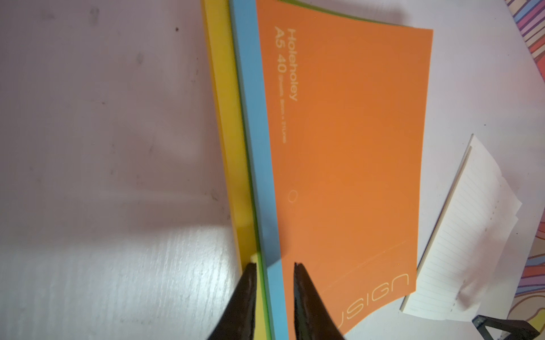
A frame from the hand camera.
[request] To make the notebook at (x=477, y=218) bump the yellow strip at (x=245, y=235) by a sideways shove, should the shove go leftward or rightward, as the camera sees it?
[reply] leftward
[request] From the camera's view, which way would the notebook at (x=477, y=218) have to be slid to move it away from the gripper, left or right?
[reply] right
[request] Subtracting the camera distance of the notebook at (x=477, y=218) from that of the yellow strip at (x=245, y=235), is the result positive or negative?
[reply] negative
